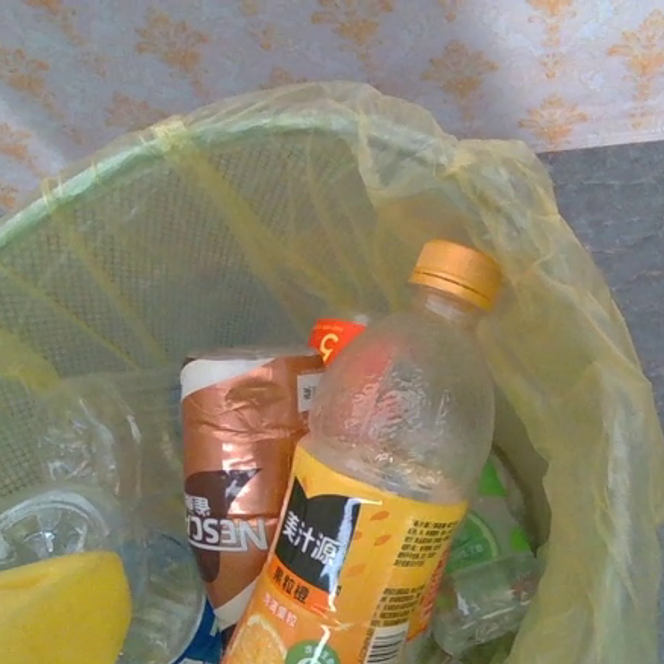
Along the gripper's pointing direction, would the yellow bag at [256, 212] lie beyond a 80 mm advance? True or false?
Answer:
True.
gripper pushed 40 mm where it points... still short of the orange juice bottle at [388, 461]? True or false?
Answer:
True.
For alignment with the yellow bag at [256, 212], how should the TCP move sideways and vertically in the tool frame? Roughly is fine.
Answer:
71 mm left; 17 mm up.
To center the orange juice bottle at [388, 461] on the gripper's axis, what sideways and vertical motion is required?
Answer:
10 mm left; 38 mm down.
